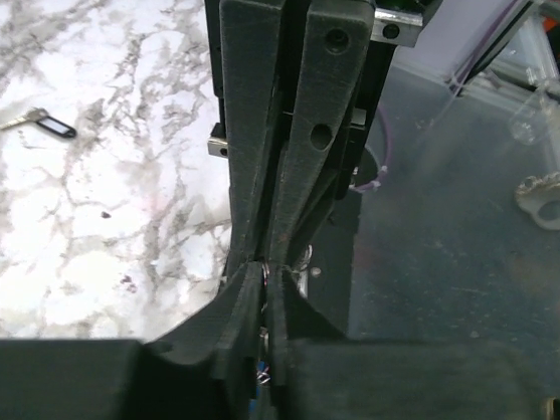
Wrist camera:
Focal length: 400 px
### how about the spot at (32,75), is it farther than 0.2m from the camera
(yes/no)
Yes.

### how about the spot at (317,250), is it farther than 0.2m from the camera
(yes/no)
Yes.

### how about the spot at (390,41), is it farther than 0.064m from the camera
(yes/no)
Yes.

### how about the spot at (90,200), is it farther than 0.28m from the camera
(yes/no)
Yes.

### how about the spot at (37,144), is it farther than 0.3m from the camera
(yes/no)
Yes.

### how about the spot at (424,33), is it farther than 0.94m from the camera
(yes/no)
No.

